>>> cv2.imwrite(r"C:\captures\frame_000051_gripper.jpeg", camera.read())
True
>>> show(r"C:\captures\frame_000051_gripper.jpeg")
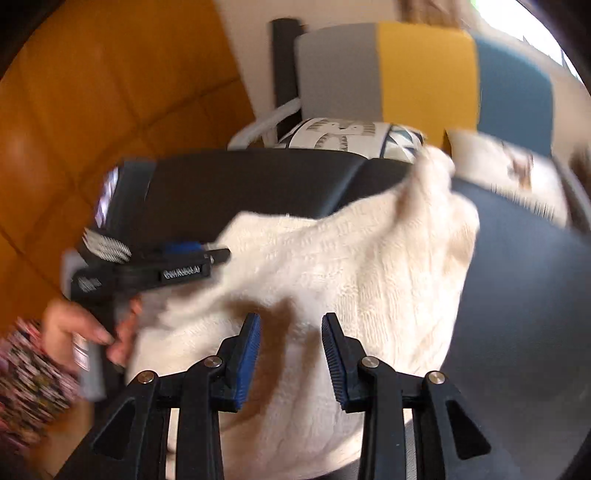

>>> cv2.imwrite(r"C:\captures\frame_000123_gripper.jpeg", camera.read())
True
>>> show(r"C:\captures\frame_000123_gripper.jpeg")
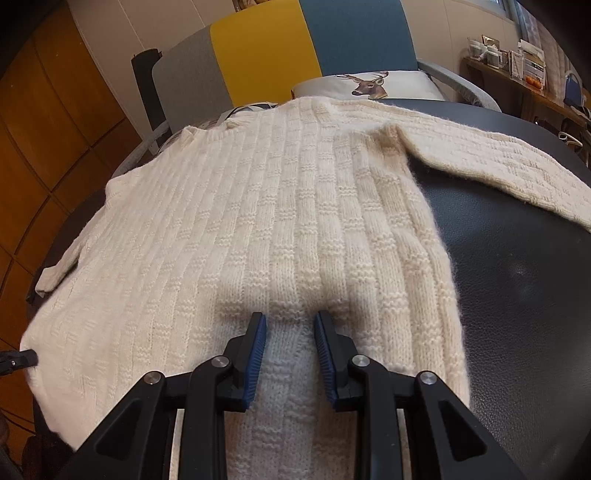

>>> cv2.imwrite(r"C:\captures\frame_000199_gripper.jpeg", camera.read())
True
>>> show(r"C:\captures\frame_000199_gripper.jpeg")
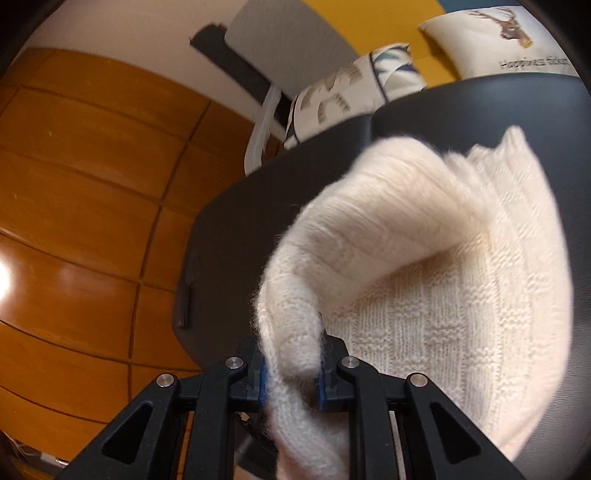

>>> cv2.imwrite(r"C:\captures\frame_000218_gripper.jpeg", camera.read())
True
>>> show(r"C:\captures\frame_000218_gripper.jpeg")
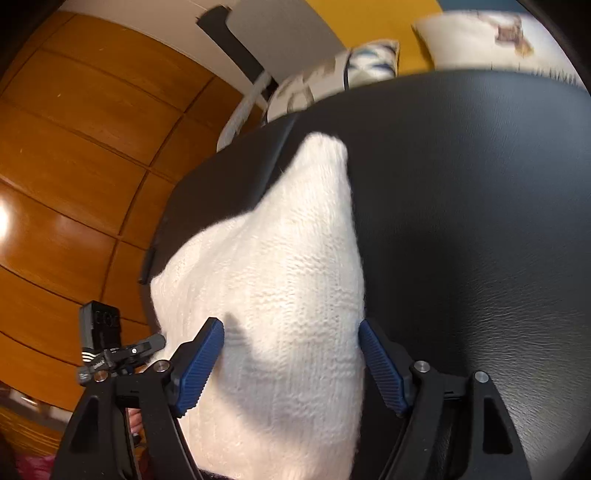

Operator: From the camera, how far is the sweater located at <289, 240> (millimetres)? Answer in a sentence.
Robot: The depth of the sweater located at <289, 240> is 130 millimeters.
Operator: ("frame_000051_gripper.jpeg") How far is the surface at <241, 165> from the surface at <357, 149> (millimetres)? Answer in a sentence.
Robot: A string stretched from the surface at <241, 165> to the surface at <357, 149> would measure 343 millimeters.
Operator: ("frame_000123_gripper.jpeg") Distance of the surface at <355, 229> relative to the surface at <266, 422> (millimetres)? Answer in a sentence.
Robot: The segment joining the surface at <266, 422> and the surface at <355, 229> has a length of 119 millimeters.
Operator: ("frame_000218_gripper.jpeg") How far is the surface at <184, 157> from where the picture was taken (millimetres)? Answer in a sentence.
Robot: Measured from the camera, the surface at <184, 157> is 1063 millimeters away.
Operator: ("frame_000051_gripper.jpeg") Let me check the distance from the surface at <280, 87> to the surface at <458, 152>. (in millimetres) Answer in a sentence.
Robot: The surface at <280, 87> and the surface at <458, 152> sit about 861 millimeters from each other.
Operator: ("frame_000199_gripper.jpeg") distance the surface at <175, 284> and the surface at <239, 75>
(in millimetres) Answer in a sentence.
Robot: The surface at <239, 75> lies at a distance from the surface at <175, 284> of about 1031 millimeters.
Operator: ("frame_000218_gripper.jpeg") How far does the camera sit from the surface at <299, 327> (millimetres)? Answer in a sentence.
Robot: The camera depth at the surface at <299, 327> is 105 millimeters.
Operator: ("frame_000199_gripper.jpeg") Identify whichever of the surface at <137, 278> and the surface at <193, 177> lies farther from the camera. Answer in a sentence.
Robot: Out of the surface at <137, 278> and the surface at <193, 177>, the one further from the camera is the surface at <193, 177>.
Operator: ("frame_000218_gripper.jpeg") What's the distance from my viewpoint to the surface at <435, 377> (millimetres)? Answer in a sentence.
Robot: The camera sees the surface at <435, 377> at a depth of 62 millimeters.
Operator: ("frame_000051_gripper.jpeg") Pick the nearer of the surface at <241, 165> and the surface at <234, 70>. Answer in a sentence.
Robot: In the comparison between the surface at <241, 165> and the surface at <234, 70>, the closer to the camera is the surface at <241, 165>.
